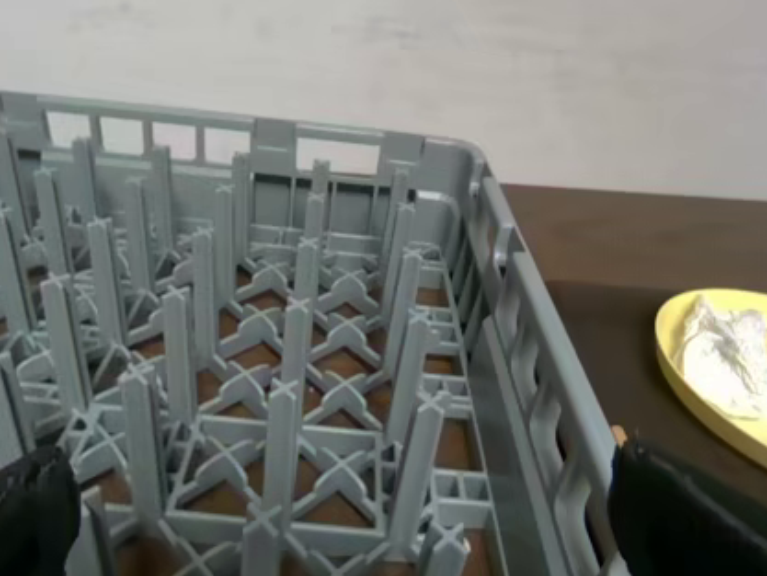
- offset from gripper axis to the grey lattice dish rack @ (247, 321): 5.3 centimeters left and 11.8 centimeters down
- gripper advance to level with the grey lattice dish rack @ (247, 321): 23.9 centimeters
